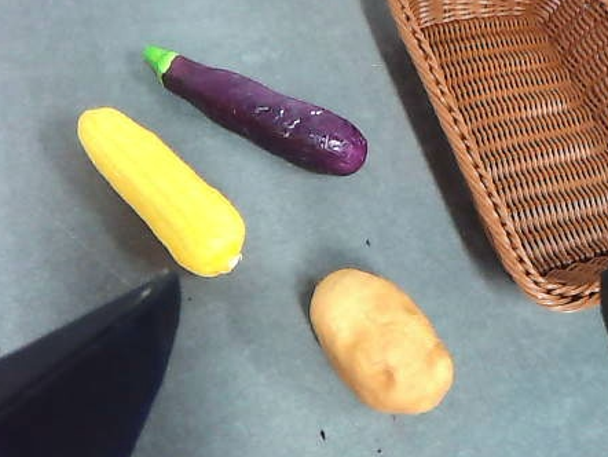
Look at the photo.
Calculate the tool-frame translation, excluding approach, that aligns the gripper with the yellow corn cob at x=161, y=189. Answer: Left by 13.5 cm, down by 7.1 cm.
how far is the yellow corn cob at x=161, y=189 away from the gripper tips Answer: 26.9 cm.
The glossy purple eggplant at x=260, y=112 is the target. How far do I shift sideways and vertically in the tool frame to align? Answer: Left by 8.8 cm, down by 4.2 cm.
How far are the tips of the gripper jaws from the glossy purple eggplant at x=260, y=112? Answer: 30.0 cm.
